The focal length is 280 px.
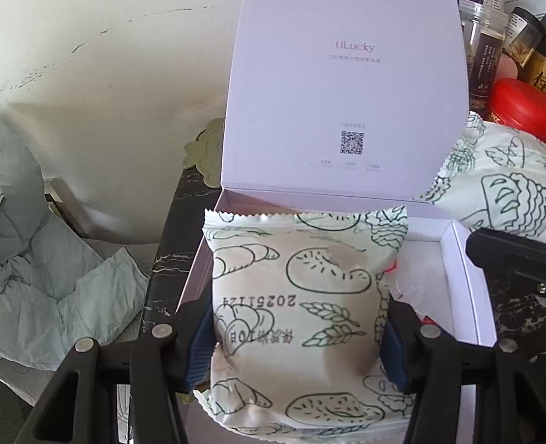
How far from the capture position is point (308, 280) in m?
0.083

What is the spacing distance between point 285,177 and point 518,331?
28.1 cm

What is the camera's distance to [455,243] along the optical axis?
21.7cm

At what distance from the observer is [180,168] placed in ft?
1.716

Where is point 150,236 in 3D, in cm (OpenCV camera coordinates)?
(-33.4, 4.4, 70.6)

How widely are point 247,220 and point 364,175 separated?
0.479 ft

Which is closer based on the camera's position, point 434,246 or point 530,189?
point 530,189

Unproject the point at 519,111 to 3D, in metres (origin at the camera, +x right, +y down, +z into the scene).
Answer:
(0.243, -0.106, 0.179)

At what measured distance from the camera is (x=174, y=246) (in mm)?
285

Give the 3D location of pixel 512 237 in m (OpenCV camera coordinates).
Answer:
(0.088, 0.008, 0.075)

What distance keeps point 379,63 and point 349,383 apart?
0.787 ft

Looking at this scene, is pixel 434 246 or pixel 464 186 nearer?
pixel 464 186

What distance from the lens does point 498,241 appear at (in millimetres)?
79

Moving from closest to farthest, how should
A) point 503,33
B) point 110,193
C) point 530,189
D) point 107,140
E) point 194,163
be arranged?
point 530,189 → point 503,33 → point 194,163 → point 107,140 → point 110,193

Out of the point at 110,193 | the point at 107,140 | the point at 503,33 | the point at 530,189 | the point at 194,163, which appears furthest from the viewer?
the point at 110,193

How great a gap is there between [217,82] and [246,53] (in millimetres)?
187

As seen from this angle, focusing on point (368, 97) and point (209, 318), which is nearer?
point (209, 318)

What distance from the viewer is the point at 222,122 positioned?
1.405ft

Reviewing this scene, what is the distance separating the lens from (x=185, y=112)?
429 millimetres

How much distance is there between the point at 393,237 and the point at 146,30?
43.4 cm

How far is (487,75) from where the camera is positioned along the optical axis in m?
0.196

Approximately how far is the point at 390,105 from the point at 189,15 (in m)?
0.310

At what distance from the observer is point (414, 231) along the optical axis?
24.9 cm
